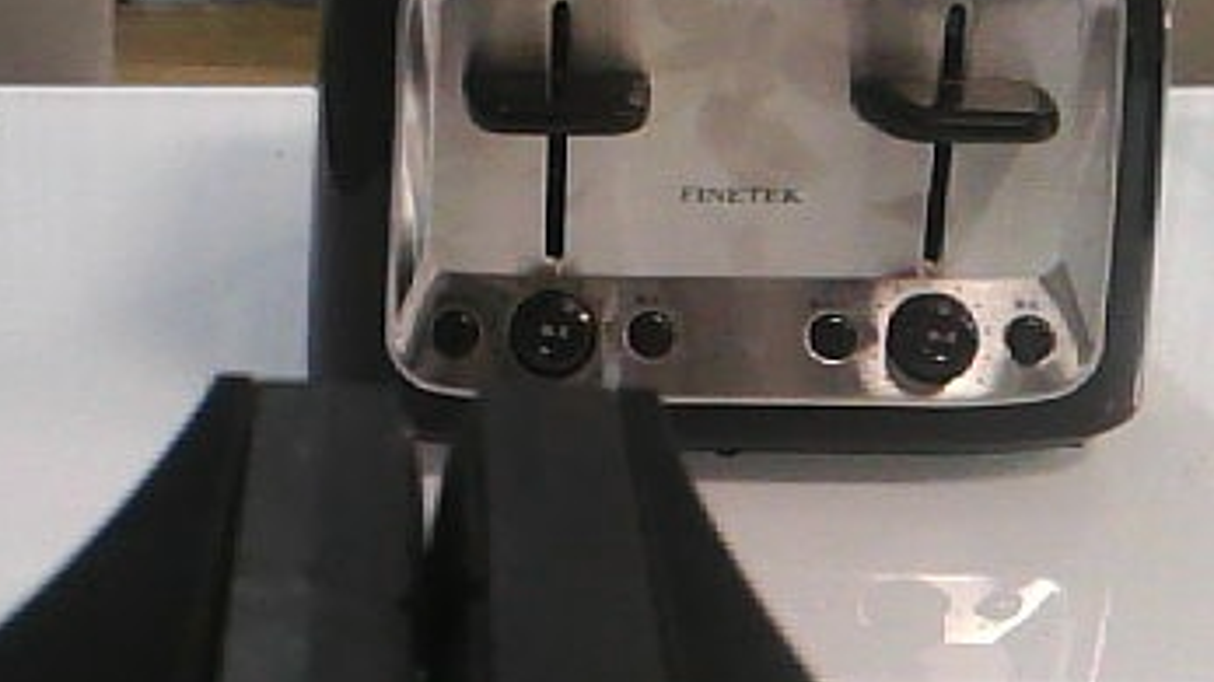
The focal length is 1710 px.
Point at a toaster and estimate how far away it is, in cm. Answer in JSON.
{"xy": [757, 124], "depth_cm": 50.8}
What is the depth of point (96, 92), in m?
0.92
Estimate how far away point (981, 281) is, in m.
0.52
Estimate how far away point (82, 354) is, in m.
0.61
